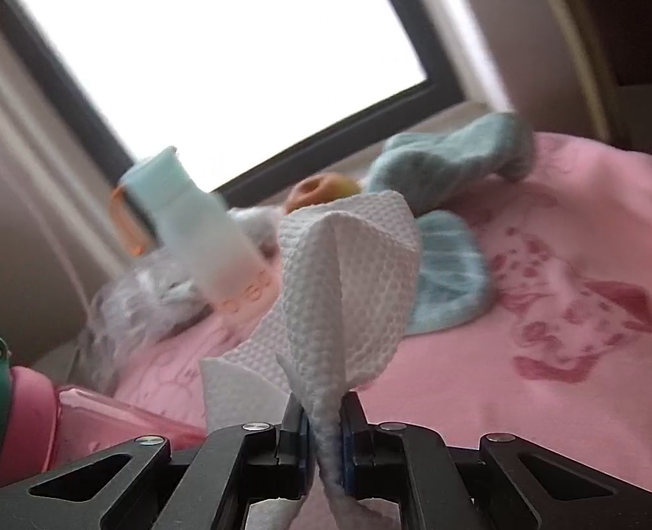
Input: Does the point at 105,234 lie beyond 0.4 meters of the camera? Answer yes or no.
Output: Yes.
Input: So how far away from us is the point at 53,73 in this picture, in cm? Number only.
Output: 55.7
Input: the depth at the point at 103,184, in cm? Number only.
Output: 63.4
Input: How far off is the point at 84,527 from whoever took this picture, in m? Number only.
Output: 0.055
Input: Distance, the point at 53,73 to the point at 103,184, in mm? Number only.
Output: 178
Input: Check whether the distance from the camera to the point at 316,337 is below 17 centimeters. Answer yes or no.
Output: Yes.
